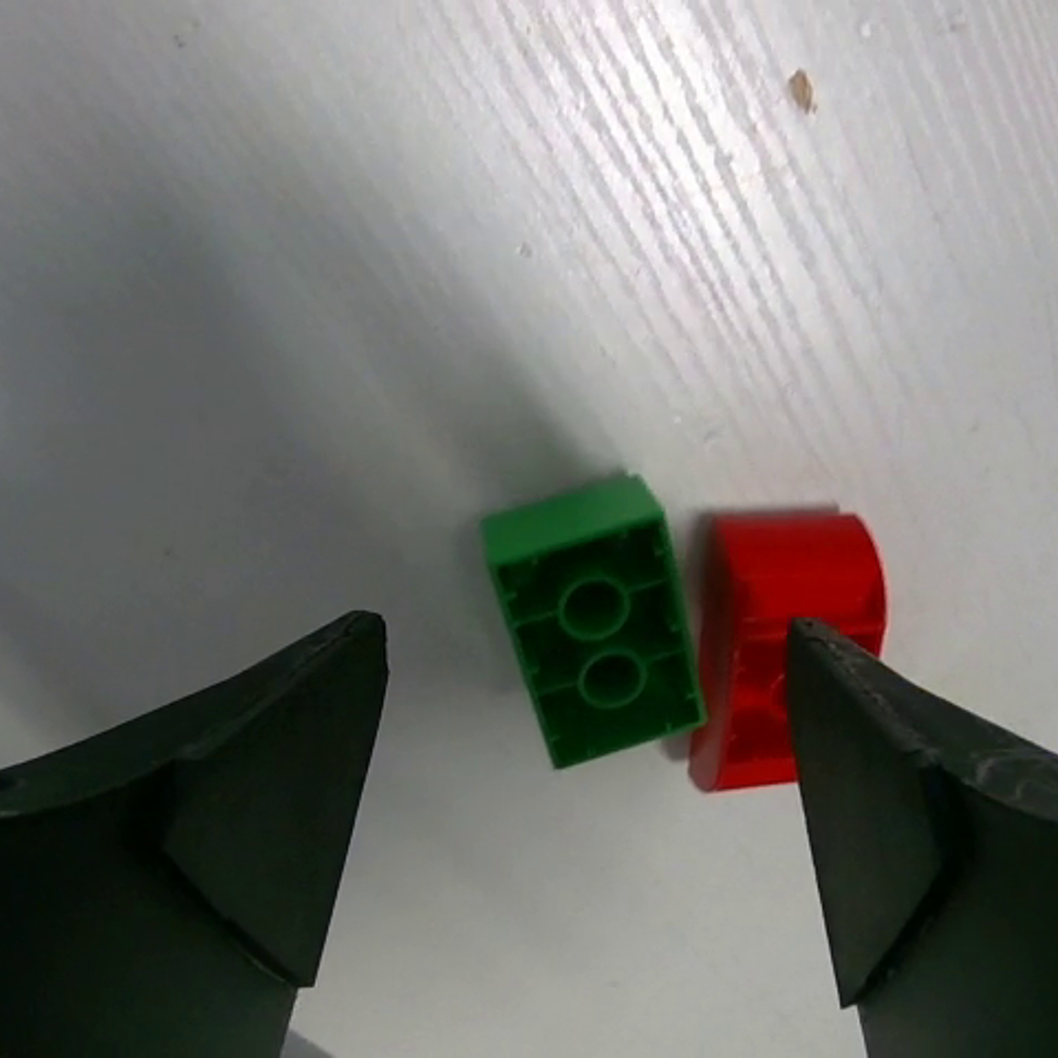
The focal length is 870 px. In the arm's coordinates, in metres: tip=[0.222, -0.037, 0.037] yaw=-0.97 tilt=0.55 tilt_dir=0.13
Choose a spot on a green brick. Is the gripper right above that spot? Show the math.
Green brick: pixel (580, 563)
Spot straight below the gripper: (571, 616)
Offset right in the image ≈ 0.003 m
Offset up in the image ≈ 0.009 m
Image right, in the arm's axes = (cos(yaw), sin(yaw)) = (cos(-0.97), sin(-0.97)) = (0.565, -0.825)
Image up, in the arm's axes = (-sin(yaw), cos(yaw)) = (0.825, 0.565)
Move = offset right × image right + offset up × image up = 0.003 × (0.565, -0.825) + 0.009 × (0.825, 0.565) = (0.009, 0.003) m
New position = tip + move = (0.222, -0.037) + (0.009, 0.003) = (0.231, -0.034) m
Distance to move = √(0.009² + 0.003²) = 0.009 m
Lined up (within 0.02 m)? 0.009 < 0.02, so yes
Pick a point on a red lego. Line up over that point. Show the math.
Red lego: pixel (776, 567)
Spot straight below the gripper: (571, 616)
Offset right in the image ≈ 0.042 m
Offset up in the image ≈ 0.003 m
Image right, in the arm's axes = (cos(yaw), sin(yaw)) = (cos(-0.97), sin(-0.97)) = (0.565, -0.825)
Image up, in the arm's axes = (-sin(yaw), cos(yaw)) = (0.825, 0.565)
Move = offset right × image right + offset up × image up = 0.042 × (0.565, -0.825) + 0.003 × (0.825, 0.565) = (0.026, -0.033) m
New position = tip + move = (0.222, -0.037) + (0.026, -0.033) = (0.248, -0.070) m
Distance to move = √(0.026² + (-0.033)²) = 0.042 m
Lined up to begin with (within 0.02 m)? 0.042 ≥ 0.02, so no
